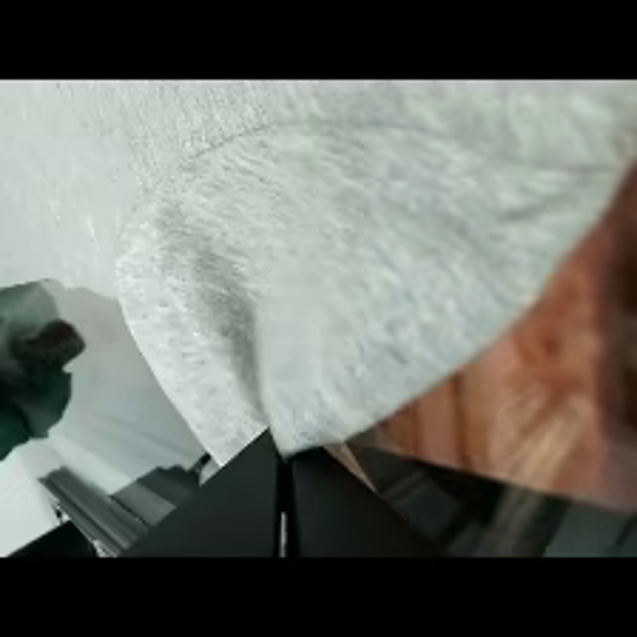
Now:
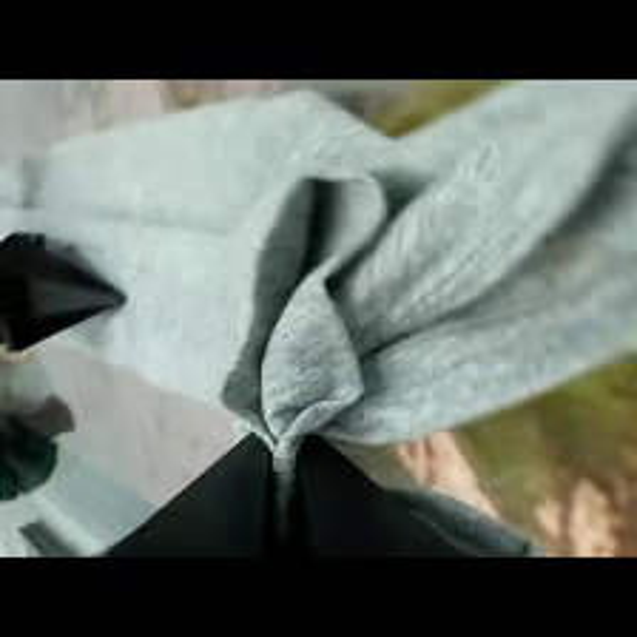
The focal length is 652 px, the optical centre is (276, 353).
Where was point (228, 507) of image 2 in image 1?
on the gripper
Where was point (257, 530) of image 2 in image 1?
on the gripper
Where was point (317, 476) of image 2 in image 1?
on the gripper
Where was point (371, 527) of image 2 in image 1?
on the gripper
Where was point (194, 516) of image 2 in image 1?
on the gripper
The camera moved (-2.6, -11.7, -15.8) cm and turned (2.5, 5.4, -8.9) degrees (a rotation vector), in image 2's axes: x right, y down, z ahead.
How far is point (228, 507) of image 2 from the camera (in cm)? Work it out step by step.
Same point in image 1: it moves with the camera, so can't triangulate
Estimated depth ≈ 11.5 cm
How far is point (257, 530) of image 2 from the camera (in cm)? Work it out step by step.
Same point in image 1: it moves with the camera, so can't triangulate
Estimated depth ≈ 10.8 cm
